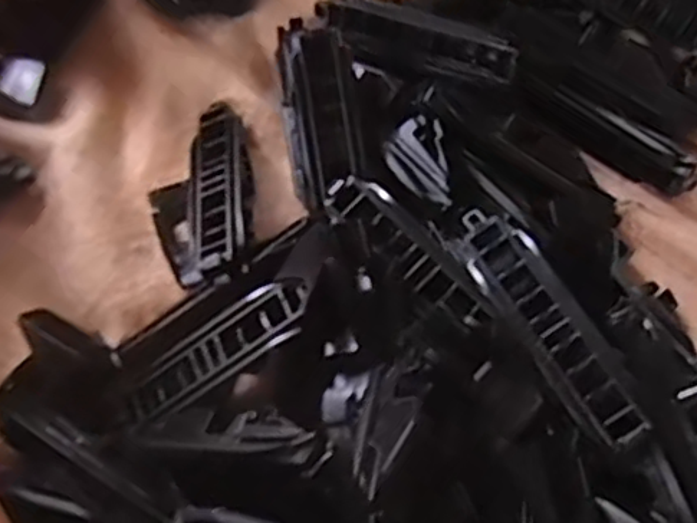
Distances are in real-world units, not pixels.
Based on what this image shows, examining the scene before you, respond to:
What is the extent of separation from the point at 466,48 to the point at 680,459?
152 millimetres

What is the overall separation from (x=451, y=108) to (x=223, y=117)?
8.3 cm

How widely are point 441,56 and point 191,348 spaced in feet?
0.441

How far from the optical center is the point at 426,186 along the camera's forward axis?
0.275 m

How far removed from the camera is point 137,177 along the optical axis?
0.301m

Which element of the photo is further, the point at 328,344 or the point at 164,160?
the point at 164,160

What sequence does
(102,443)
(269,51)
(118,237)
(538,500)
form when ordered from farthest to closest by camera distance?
(269,51), (118,237), (102,443), (538,500)

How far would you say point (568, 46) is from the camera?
1.011ft

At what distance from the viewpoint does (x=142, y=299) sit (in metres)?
0.281

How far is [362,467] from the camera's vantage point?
0.224 meters

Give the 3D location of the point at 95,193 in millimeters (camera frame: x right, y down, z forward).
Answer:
(-89, -24, 288)

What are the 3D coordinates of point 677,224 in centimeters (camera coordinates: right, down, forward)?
(11.8, -1.3, 29.5)

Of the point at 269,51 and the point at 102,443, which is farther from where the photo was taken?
the point at 269,51

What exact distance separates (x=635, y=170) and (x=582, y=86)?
1.45 inches

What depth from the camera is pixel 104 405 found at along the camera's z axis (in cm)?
26.0

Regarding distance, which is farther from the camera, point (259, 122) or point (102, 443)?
point (259, 122)

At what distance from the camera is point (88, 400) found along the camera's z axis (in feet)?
0.854

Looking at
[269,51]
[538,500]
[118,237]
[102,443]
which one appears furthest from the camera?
[269,51]

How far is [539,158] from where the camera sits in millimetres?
286

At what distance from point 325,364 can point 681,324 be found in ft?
0.429

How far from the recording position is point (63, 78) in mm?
313

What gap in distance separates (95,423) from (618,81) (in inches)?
8.71

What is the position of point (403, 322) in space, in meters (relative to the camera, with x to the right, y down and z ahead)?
(0.017, 0.019, 0.249)
